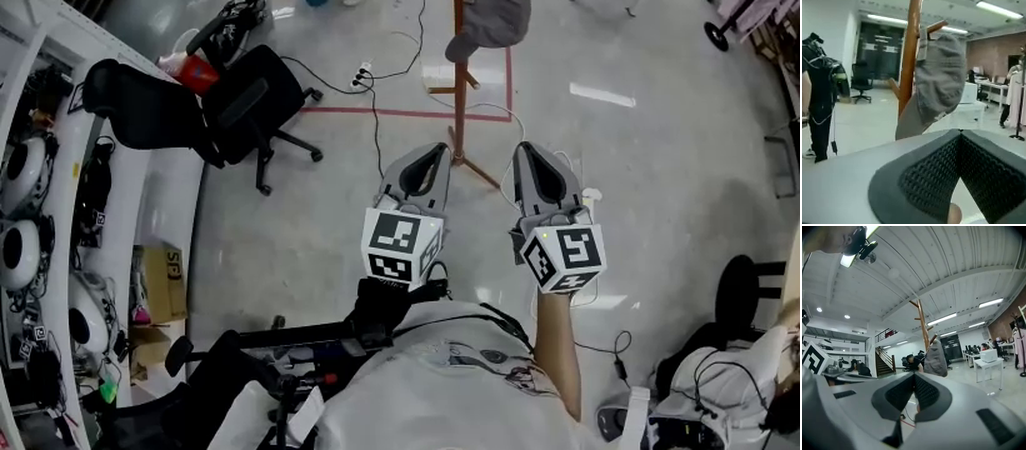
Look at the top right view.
Find which of the surface at (x=852, y=149) and the pole seen at (x=914, y=25) lies farther from the camera.

surface at (x=852, y=149)

Looking from the camera, how much further away is the surface at (x=966, y=195) than the surface at (x=936, y=67) in m?

1.24

Where along the depth axis is the cap seen at (x=937, y=84), counting from the camera in m?

0.32

